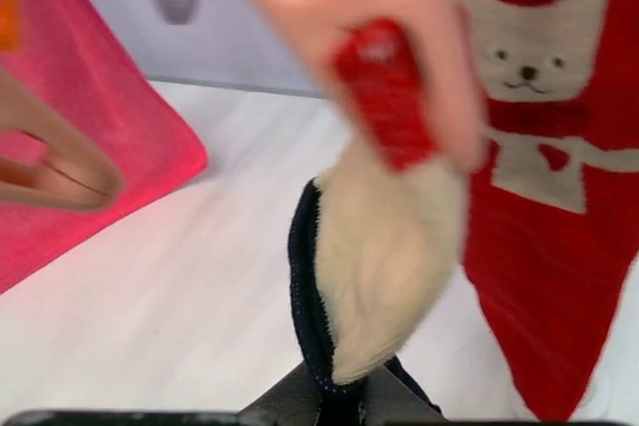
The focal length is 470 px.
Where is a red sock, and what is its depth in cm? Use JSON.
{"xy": [376, 65], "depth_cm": 8.8}
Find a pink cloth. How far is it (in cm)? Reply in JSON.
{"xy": [71, 61], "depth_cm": 39.9}
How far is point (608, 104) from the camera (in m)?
0.13
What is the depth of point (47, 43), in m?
0.38
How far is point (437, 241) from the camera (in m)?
0.09
